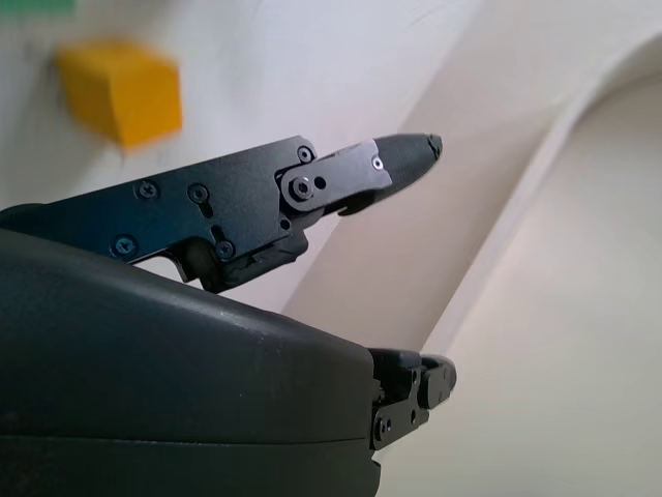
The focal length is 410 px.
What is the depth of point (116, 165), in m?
0.301
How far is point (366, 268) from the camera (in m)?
0.720
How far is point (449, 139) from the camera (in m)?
0.762
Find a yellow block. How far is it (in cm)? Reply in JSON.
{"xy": [122, 91], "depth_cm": 22.4}
